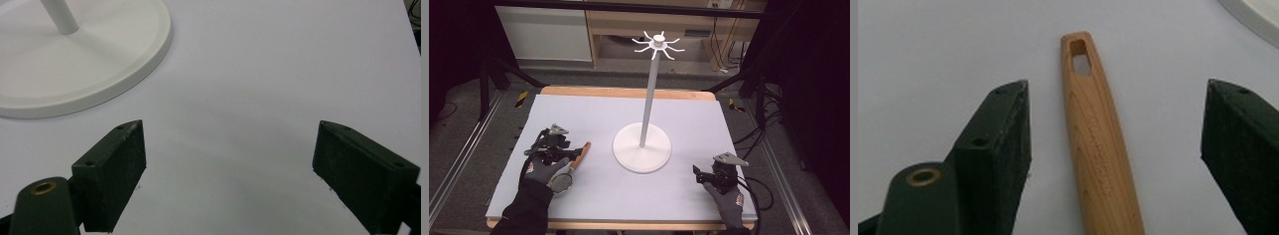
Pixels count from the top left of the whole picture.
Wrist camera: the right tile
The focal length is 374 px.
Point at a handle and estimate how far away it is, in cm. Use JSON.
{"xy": [1099, 165], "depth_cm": 14.8}
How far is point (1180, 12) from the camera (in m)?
0.209
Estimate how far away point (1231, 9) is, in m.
0.208
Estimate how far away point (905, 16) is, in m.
0.200
